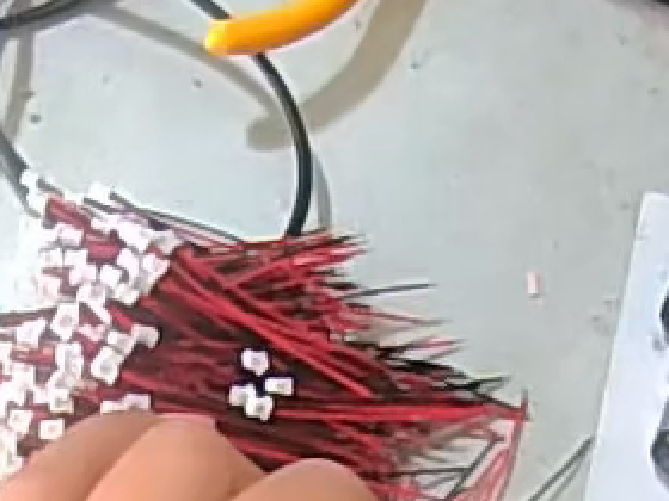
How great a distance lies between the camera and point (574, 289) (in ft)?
1.026

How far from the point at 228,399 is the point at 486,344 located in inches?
2.58

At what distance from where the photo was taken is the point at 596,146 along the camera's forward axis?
0.326m

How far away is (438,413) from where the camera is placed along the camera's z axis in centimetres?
29.8

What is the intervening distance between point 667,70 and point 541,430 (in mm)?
97

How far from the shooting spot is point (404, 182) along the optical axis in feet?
1.056

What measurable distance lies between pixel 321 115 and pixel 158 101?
4.0 cm

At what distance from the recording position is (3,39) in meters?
0.334

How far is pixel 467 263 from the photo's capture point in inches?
12.36

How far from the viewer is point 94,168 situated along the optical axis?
321 millimetres

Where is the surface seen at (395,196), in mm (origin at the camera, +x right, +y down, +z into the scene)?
(14, -13, 320)

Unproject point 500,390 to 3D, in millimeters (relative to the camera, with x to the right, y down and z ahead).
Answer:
(37, 31, 303)

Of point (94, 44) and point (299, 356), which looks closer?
point (299, 356)

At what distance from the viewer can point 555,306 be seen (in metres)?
0.311

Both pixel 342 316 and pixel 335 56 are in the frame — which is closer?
pixel 342 316

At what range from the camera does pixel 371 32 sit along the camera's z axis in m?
0.337

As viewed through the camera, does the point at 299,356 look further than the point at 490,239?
No

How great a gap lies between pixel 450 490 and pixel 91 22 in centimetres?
14.4

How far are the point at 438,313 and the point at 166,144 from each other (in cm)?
7.7

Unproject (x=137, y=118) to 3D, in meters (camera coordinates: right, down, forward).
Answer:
(-0.048, -0.032, 0.327)

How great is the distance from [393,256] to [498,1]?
2.93 inches
